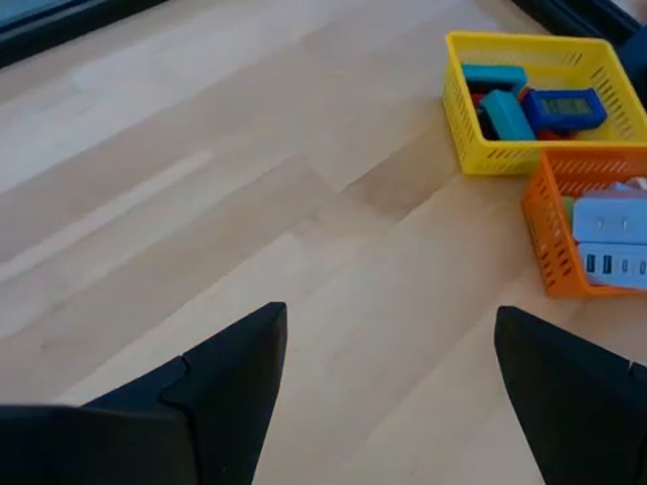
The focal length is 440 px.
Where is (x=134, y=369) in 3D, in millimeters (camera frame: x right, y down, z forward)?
(-114, 77, 269)

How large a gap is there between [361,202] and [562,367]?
10.50 inches

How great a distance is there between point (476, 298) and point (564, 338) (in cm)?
24.3

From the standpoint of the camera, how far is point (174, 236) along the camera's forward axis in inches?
12.07

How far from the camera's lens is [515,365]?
92 mm

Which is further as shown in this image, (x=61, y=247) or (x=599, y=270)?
(x=61, y=247)

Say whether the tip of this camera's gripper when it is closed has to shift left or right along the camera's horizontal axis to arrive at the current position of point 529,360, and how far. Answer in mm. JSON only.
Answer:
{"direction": "right", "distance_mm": 25}

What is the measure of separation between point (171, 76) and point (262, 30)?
0.307ft

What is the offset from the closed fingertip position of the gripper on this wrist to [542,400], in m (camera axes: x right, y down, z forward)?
(0.026, 0.010, -0.027)

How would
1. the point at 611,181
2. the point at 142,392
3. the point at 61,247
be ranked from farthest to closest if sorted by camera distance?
1. the point at 611,181
2. the point at 61,247
3. the point at 142,392

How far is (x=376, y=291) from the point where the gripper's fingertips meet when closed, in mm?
200

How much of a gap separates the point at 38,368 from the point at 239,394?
24.7 cm

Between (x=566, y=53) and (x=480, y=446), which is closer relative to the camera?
(x=480, y=446)

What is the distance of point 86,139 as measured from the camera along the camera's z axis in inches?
12.98

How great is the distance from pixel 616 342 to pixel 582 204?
121mm

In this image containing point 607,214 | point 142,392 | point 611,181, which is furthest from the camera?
point 611,181

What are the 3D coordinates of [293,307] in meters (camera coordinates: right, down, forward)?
(-0.020, 0.044, 0.296)

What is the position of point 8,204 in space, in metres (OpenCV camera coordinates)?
(-0.210, -0.026, 0.303)

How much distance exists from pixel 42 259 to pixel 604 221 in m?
0.36

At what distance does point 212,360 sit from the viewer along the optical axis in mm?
74

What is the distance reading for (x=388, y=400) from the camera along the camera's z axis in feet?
0.91

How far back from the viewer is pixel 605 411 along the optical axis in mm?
64

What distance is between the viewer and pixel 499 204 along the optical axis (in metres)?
0.35

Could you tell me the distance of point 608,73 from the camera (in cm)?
35.6

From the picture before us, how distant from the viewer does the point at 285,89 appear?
37.1cm

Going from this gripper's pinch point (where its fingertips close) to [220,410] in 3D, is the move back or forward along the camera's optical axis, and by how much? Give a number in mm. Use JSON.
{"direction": "back", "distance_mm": 41}
